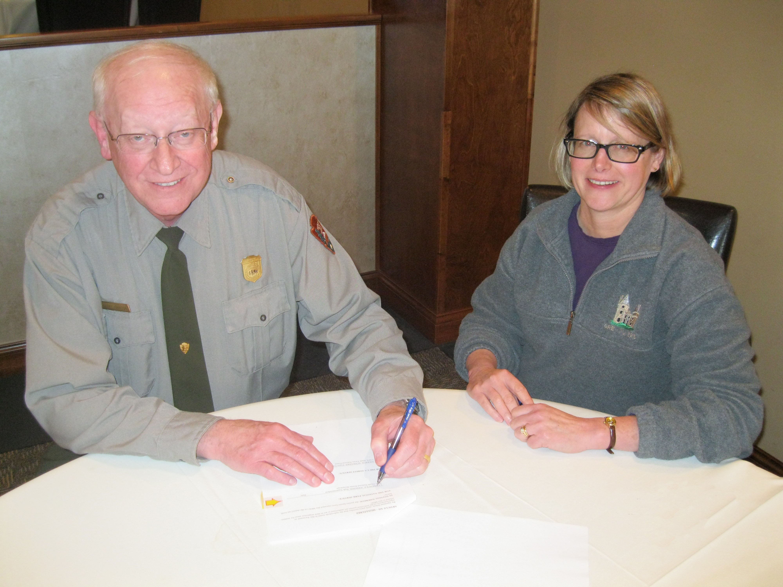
What's the front-to-back distance from the blue ballpoint pen at pixel (397, 437) to the woman with blonde hair at pixel (614, 302), relative to the camera in metres? Roughly is fine. -> approx. 0.2 m
How far does the blue ballpoint pen at pixel (397, 437) sit from the bald man in gray uniform shirt at pixel (231, 295) in metres? Roughly is fine. -> approx. 0.4 m
What depth does the camera see the bald man in gray uniform shirt at in metres? Roughly is fine. -> approx. 1.5 m
